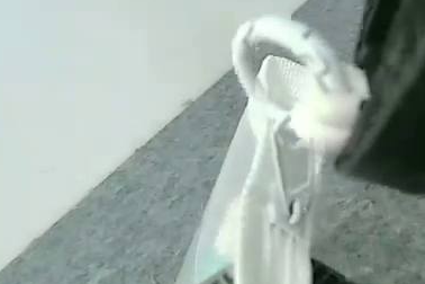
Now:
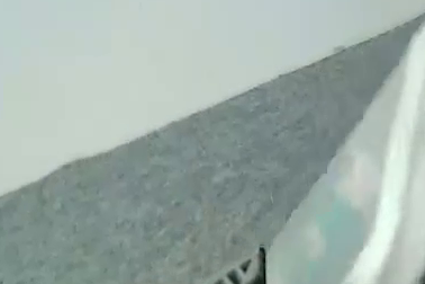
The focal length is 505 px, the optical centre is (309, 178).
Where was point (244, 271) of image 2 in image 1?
on the gripper
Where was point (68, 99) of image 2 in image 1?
out of view
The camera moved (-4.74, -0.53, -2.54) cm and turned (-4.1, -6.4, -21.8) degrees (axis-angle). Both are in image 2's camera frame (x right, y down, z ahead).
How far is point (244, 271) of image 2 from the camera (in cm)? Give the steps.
Match in image 1: it moves with the camera, so can't triangulate
Depth ≈ 11.6 cm
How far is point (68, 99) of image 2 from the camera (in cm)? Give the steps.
Match in image 1: out of view, so can't triangulate
Depth ≈ 52.5 cm
